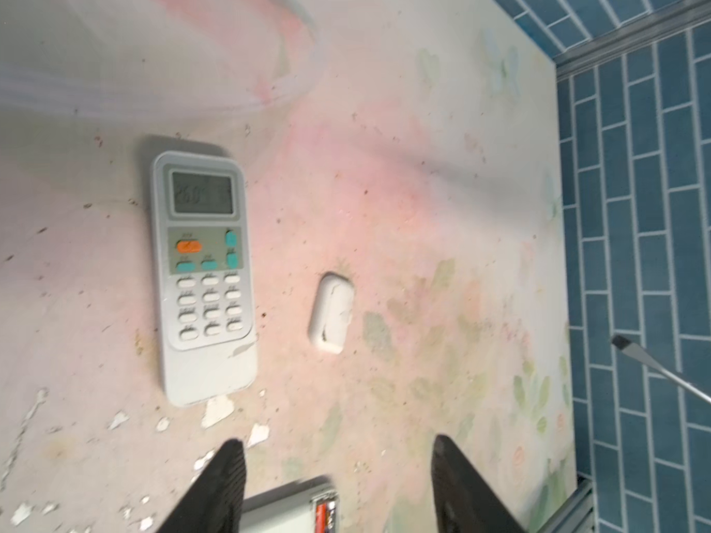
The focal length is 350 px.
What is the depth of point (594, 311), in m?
0.64
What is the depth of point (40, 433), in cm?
16.7
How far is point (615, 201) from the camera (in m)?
0.62
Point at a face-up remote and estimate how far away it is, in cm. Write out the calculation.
Pixel: (198, 185)
Edge pixels: (155, 280), (251, 273)
Apparent size = √((251 − 155)² + (280 − 273)²) = 96 px
Real size ≈ 5.4 cm
Distance from the camera = focal length × real size / apparent size = 350 × 5.4 / 96 = 19.7 cm
